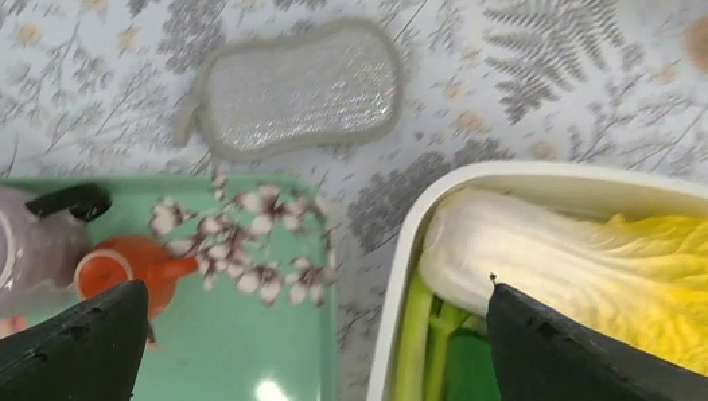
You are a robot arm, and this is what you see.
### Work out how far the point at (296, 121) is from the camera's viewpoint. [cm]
42cm

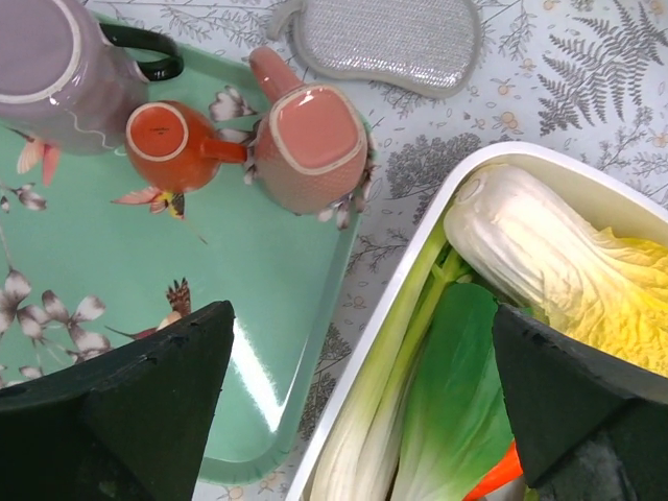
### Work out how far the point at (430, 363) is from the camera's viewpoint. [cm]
31cm

